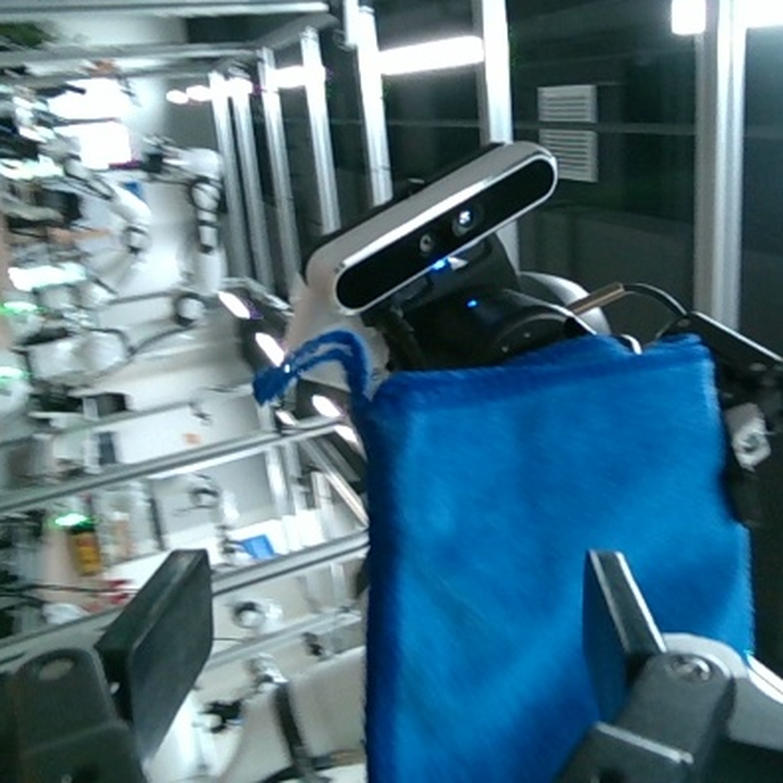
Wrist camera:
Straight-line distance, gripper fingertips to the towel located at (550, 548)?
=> Distance from the claw tips to the towel located at (550, 548) is estimated at 9.2 centimeters.
